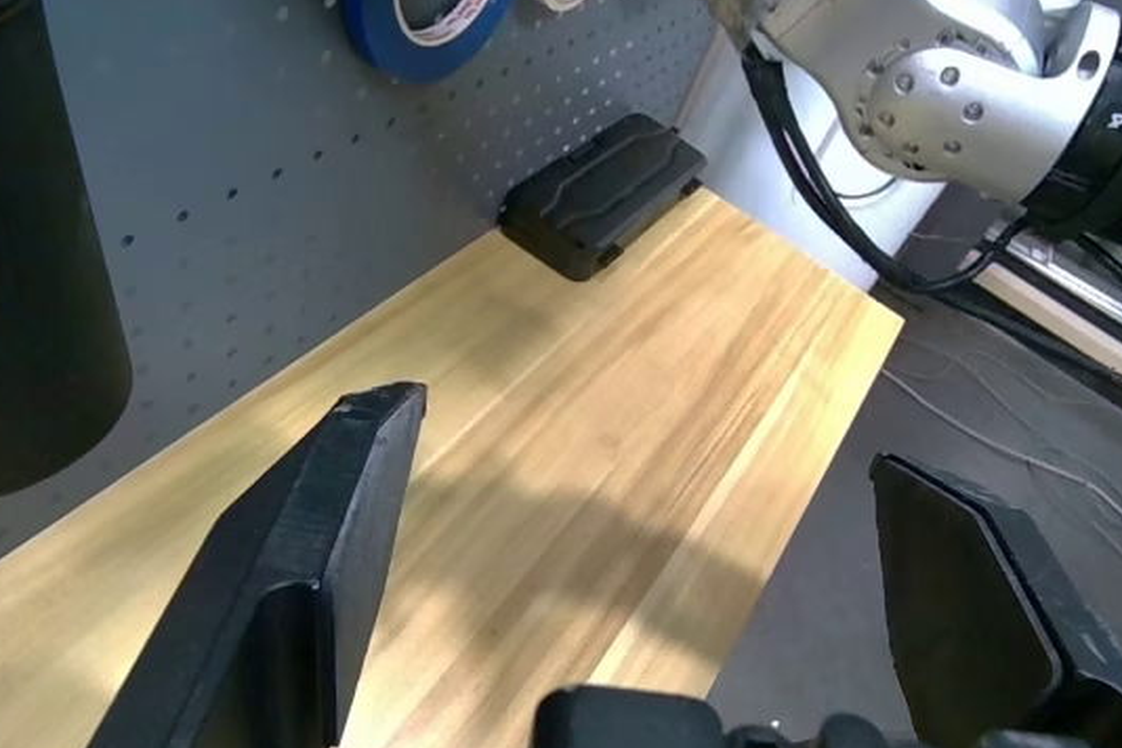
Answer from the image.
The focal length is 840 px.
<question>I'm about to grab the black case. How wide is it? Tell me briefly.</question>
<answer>8.1 cm wide.</answer>
